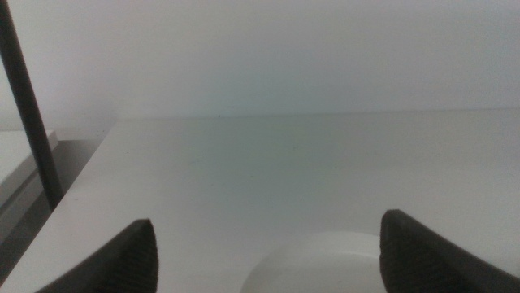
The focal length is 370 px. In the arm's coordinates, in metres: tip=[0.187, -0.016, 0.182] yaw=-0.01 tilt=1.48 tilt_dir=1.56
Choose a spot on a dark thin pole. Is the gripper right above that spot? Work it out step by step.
Dark thin pole: at (29, 122)
Where the gripper would land: below the image
Gap right in the image ≈ -0.262 m
Gap up in the image ≈ 0.296 m
Image right, in the arm's axes = (cos(yaw), sin(yaw)) = (cos(-0.01), sin(-0.01)) = (1.000, -0.010)
Image up, in the arm's axes = (-sin(yaw), cos(yaw)) = (0.010, 1.000)
Move = gap right × image right + gap up × image up = -0.262 × (1.000, -0.010) + 0.296 × (0.010, 1.000) = (-0.259, 0.299) m
Target = tip + move = (0.187, -0.016) + (-0.259, 0.299) = (-0.072, 0.283) m
Distance to move = √((-0.259)² + 0.299²) = 0.396 m
Lined up (within 0.02 m)? 0.396 ≥ 0.02, so no
